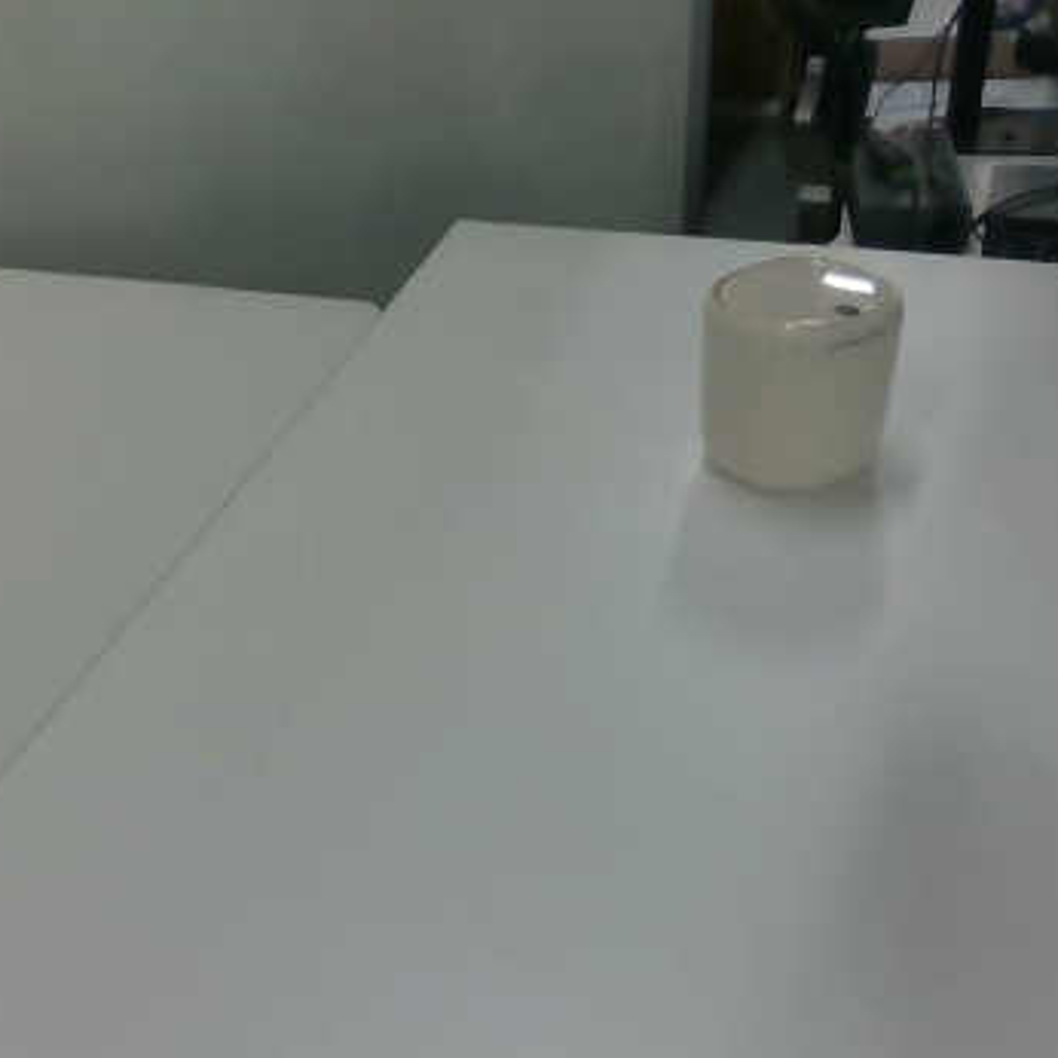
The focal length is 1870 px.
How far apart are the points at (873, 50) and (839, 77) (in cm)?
4.7
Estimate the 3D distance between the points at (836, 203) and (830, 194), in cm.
1.1
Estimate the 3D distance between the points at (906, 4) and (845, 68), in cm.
4.2
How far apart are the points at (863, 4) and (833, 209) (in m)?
0.12
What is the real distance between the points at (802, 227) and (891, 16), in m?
0.13
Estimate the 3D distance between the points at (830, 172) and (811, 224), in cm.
4.9
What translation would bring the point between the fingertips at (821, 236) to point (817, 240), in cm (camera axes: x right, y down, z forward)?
-0.3, 0.3, -0.6
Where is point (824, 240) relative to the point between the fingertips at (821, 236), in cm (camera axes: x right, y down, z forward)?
0.0, 0.4, -0.7
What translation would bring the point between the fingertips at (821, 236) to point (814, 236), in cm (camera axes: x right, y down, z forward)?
-0.6, 0.3, -1.1
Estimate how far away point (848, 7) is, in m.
0.94
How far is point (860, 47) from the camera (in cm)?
99.5
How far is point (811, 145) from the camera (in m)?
0.98
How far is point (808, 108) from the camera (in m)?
0.96
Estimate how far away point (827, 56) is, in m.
0.96
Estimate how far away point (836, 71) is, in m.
0.96
